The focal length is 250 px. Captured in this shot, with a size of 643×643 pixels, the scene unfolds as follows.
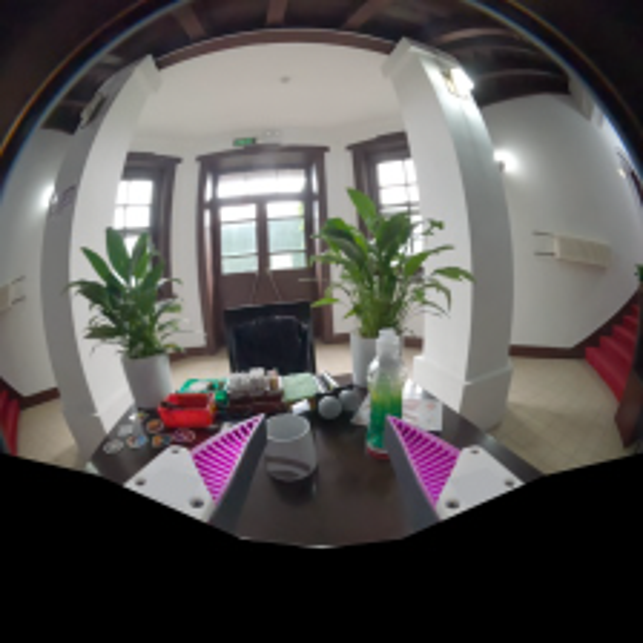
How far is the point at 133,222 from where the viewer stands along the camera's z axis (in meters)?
2.501

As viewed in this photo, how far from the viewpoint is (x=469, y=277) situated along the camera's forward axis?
0.648 m

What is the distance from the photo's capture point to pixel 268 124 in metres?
2.759

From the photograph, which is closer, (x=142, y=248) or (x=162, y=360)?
(x=142, y=248)

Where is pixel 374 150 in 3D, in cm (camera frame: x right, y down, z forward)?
(79.2, -260.5, 314.9)

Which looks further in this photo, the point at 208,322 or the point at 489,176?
the point at 208,322

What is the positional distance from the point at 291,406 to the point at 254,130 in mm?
3943

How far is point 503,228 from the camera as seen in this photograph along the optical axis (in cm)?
109.0

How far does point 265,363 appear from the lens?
1068 mm

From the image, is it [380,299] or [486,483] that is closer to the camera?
[486,483]

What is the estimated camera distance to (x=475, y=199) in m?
1.018

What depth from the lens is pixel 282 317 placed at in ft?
3.511

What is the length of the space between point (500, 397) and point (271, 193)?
3.791 metres

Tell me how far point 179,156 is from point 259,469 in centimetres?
412.0

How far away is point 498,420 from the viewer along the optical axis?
1.253 metres

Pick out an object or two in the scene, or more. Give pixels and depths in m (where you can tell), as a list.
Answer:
- green bottle (377,420): 0.398 m
- clear bottle (388,368)
- dark chair (271,343): 1.062 m
- dark bench (345,512): 0.278 m

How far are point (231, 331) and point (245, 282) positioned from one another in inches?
103.91

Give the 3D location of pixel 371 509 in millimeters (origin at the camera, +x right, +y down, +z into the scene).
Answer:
(70, 273, 279)
